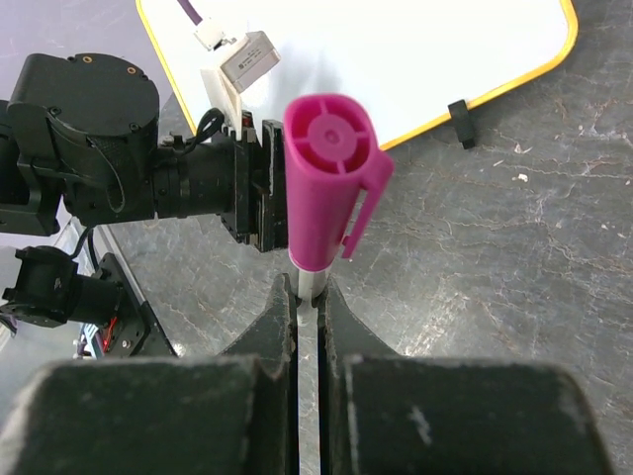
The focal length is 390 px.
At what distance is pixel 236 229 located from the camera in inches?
11.77

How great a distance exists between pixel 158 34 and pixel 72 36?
331 mm

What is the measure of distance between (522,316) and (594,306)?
4.2cm

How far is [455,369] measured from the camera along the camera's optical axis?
0.114 ft

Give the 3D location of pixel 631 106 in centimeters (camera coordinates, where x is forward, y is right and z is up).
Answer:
(26.6, 22.0, 9.2)

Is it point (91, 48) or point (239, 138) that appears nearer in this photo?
point (239, 138)

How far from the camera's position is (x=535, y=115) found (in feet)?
0.992

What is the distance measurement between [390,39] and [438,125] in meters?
0.086

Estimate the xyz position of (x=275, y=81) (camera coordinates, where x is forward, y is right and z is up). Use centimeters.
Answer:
(37.6, -3.8, 15.3)

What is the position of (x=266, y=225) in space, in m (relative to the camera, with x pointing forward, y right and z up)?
(0.294, -0.037, 0.010)

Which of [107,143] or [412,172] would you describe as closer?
[107,143]

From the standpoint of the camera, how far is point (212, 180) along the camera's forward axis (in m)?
0.284

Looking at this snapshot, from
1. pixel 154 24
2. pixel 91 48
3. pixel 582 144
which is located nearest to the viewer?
pixel 582 144

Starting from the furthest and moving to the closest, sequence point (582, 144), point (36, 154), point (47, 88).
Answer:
point (582, 144) > point (36, 154) > point (47, 88)

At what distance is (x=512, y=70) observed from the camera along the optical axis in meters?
0.289

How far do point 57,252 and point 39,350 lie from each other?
0.306 meters

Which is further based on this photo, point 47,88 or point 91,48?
point 91,48

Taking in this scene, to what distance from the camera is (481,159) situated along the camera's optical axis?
1.039ft

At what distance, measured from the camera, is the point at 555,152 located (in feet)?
0.935

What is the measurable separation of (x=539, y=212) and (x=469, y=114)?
110 millimetres

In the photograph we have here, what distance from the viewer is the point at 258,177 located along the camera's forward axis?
295 mm

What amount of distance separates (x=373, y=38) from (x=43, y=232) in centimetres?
29.1

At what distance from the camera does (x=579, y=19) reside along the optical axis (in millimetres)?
307
